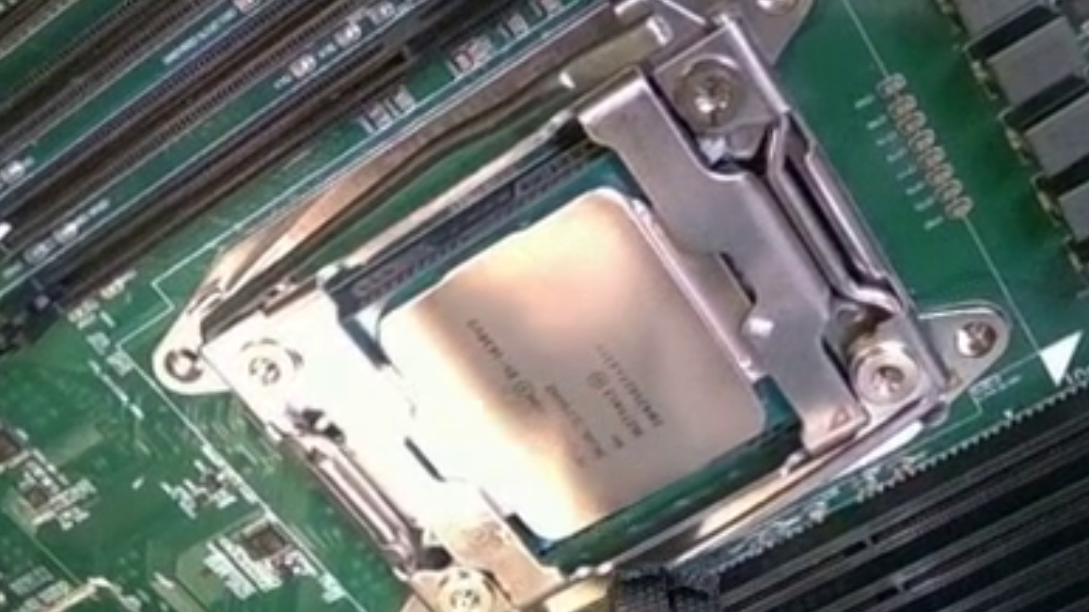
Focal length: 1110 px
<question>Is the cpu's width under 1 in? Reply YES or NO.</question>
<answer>NO</answer>
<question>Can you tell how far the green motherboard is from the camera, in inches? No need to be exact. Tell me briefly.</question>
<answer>7 in, roughly.</answer>
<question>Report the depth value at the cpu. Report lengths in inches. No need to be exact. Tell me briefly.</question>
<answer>6 in, roughly.</answer>
